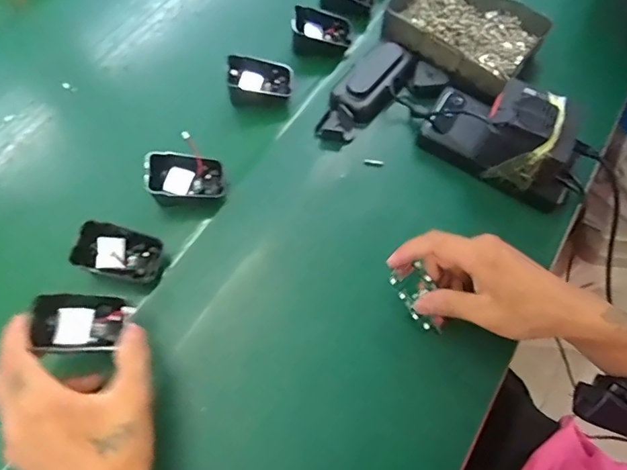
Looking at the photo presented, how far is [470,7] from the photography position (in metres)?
0.560

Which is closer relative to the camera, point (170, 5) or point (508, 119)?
point (508, 119)

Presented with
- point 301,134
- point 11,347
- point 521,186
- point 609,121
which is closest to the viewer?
point 11,347

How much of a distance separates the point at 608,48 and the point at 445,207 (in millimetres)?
367

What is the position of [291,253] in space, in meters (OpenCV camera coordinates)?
(-0.019, 0.017, 0.438)

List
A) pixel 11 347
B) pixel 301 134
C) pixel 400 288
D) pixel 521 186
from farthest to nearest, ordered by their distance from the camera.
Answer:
pixel 301 134 → pixel 521 186 → pixel 400 288 → pixel 11 347

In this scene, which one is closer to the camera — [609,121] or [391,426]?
[391,426]

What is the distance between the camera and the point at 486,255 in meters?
0.367

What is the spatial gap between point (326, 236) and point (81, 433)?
9.60 inches

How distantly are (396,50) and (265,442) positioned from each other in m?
0.408

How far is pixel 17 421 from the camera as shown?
31.6 centimetres

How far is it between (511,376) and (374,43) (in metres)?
0.434

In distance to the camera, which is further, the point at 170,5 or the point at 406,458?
the point at 170,5

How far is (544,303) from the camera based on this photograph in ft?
1.162

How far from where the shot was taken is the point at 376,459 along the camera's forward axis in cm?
41.0

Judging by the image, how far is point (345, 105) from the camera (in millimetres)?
498

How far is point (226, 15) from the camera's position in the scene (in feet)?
2.034

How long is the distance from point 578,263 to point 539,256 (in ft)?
1.121

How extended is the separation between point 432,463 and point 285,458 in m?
0.125

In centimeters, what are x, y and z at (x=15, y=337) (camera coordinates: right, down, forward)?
(-20.4, 7.0, 34.4)

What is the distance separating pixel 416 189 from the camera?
1.601ft

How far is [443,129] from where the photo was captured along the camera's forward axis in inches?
19.05

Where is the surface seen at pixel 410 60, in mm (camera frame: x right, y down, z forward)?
(105, -188, 517)
